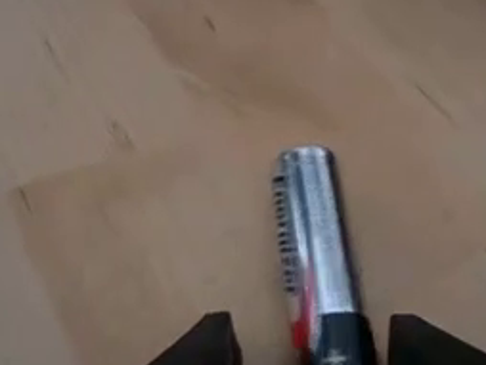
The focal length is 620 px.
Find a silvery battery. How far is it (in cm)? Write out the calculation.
Position in the image: (316, 281)
Edges: (285, 288), (355, 277)
Apparent span = √((355 − 285)² + (288 − 277)²) = 71 px
Actual span ≈ 1.2 cm
Distance = focal length × actual span ÷ apparent span = 620 × 1.2 ÷ 71 = 10.5 cm
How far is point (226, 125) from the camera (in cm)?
13.4
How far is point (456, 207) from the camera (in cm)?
13.0
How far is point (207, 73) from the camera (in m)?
0.142
